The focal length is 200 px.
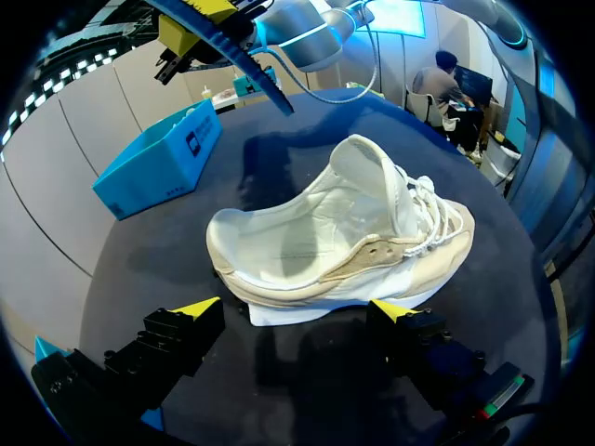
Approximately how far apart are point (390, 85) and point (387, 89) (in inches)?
2.93

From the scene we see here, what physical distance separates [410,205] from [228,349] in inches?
8.74

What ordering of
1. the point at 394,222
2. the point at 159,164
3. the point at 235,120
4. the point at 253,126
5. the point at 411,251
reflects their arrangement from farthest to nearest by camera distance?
the point at 235,120, the point at 253,126, the point at 159,164, the point at 411,251, the point at 394,222

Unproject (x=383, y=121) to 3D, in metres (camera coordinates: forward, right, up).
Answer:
(0.463, 0.252, 0.305)

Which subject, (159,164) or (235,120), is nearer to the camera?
(159,164)

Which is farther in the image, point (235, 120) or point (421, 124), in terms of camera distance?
point (235, 120)

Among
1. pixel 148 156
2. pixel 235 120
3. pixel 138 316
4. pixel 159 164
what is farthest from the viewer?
pixel 235 120

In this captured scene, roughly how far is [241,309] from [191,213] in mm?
226

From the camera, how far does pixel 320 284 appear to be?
0.124 metres

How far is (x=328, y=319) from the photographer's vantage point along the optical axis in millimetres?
187

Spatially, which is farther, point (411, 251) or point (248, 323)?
point (248, 323)

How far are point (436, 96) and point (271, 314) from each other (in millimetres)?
2045

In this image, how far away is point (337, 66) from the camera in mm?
1430

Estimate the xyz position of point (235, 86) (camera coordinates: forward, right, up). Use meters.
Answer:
(1.254, -0.490, 1.153)

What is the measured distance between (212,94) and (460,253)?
8.920ft

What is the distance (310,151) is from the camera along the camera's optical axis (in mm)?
395

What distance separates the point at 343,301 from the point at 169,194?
420 millimetres

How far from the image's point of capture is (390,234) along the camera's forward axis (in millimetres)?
113

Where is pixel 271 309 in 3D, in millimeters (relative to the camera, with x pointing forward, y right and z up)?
(172, -22, -77)

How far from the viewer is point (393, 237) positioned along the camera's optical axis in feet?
0.370

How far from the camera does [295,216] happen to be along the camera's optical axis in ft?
0.583

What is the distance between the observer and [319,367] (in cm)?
15.6

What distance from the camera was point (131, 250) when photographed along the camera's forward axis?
310mm
